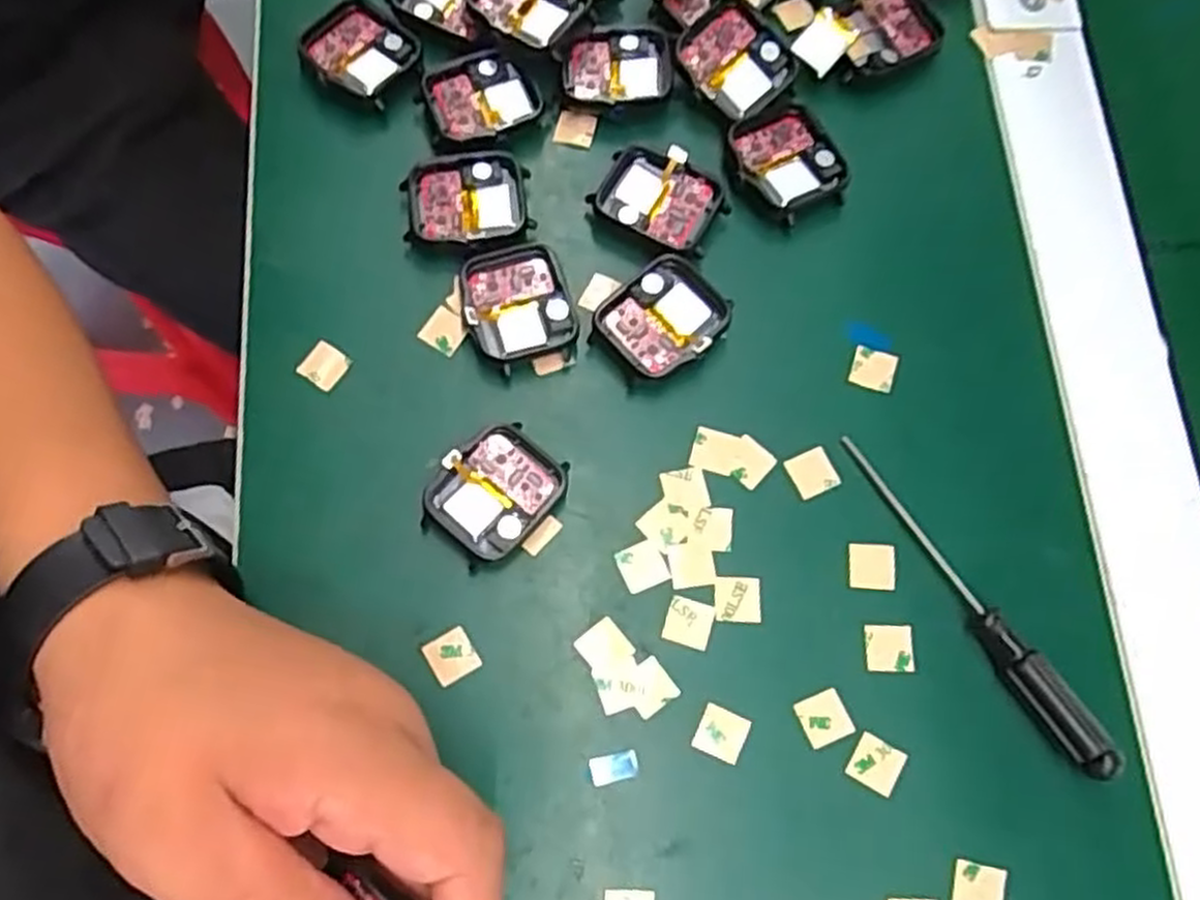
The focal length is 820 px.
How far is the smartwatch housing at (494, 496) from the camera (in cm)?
28.6
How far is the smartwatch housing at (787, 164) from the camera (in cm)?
31.6
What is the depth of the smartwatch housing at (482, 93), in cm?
32.2
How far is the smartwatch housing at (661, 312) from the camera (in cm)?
30.2
